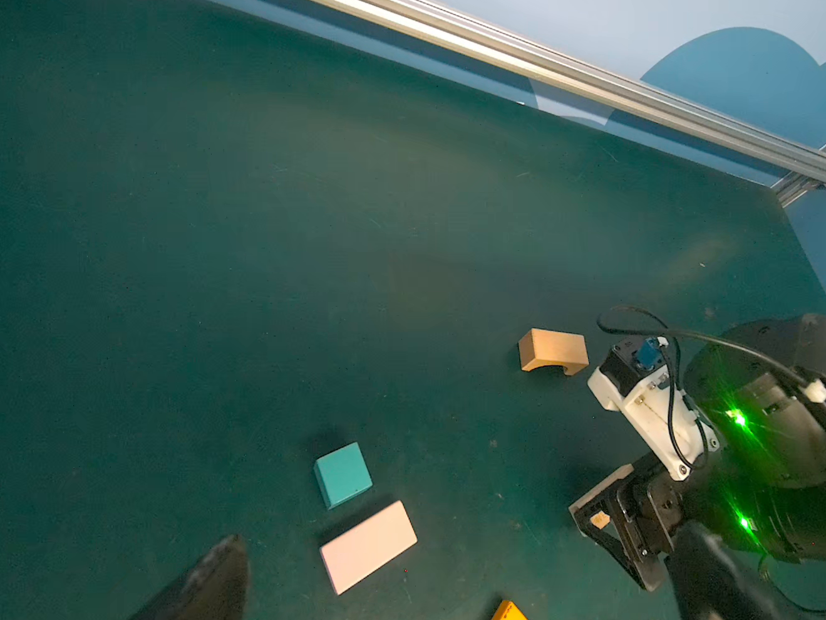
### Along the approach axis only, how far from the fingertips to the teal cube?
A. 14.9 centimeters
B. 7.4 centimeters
A

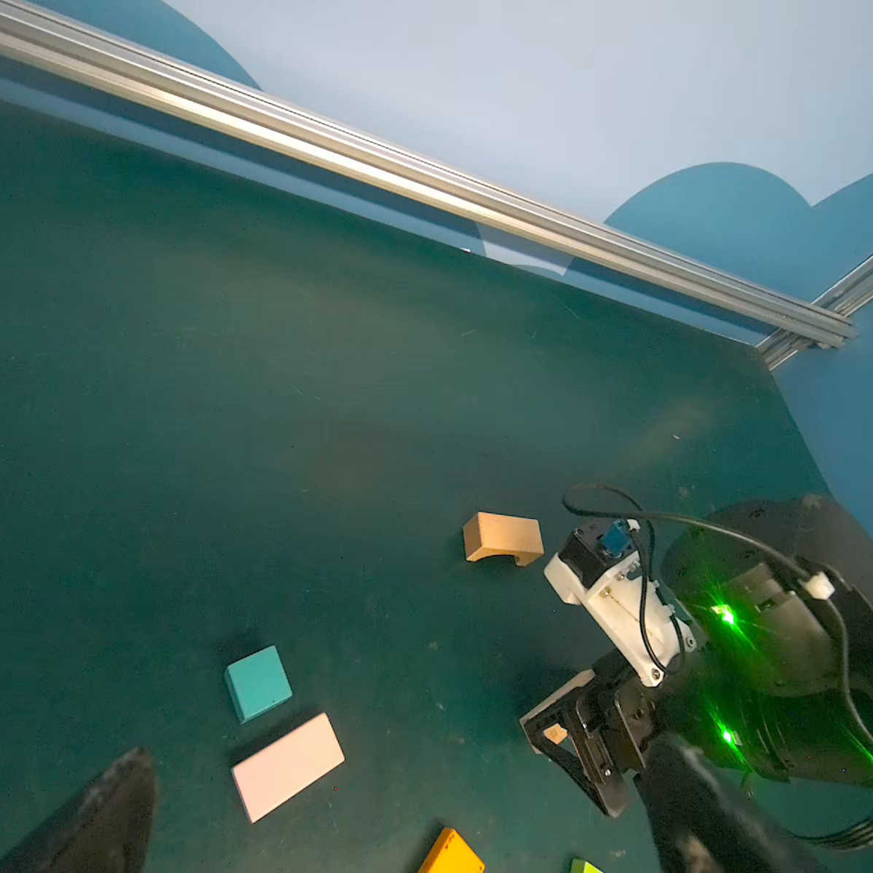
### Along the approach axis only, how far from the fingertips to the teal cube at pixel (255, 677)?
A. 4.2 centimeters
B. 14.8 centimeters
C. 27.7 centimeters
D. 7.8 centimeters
B

